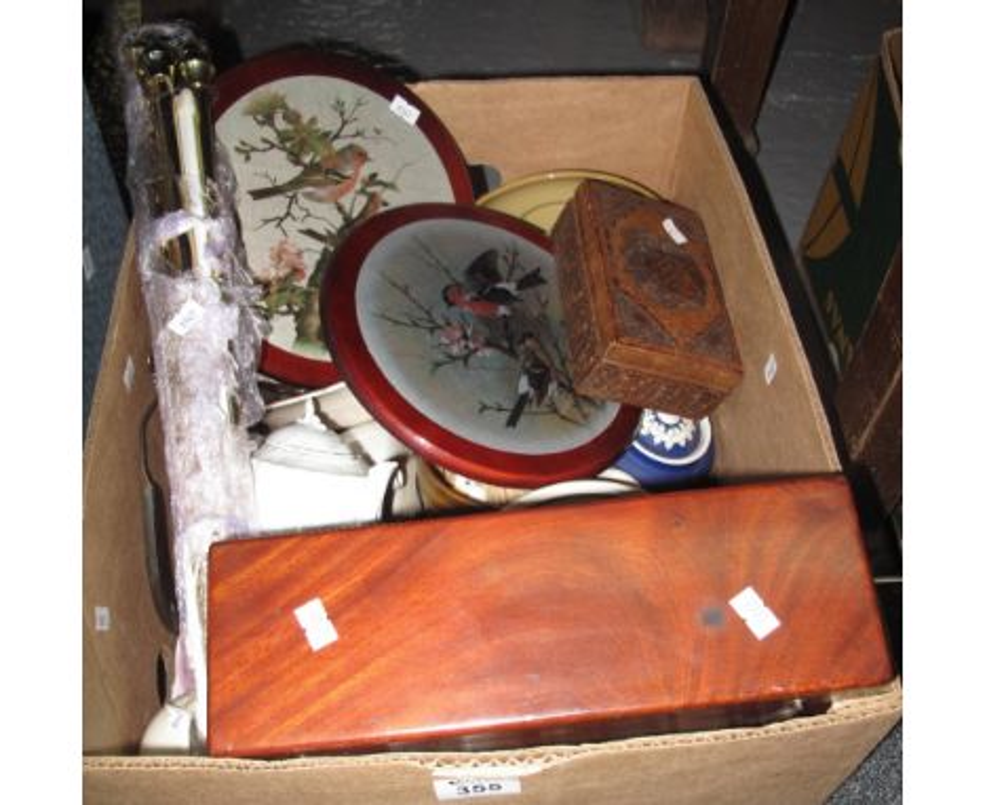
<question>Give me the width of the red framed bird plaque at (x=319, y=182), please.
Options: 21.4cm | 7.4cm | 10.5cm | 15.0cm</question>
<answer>21.4cm</answer>
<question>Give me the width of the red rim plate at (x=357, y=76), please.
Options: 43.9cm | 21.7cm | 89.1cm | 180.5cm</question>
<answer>21.7cm</answer>
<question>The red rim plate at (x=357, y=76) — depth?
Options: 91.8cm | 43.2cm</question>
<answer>91.8cm</answer>
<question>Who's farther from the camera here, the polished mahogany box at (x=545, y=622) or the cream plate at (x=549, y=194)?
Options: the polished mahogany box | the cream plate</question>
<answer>the cream plate</answer>
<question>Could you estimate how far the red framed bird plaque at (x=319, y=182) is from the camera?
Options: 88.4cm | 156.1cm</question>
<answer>88.4cm</answer>
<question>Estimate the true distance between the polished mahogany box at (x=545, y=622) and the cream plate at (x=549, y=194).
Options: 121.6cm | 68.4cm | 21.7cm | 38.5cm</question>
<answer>38.5cm</answer>
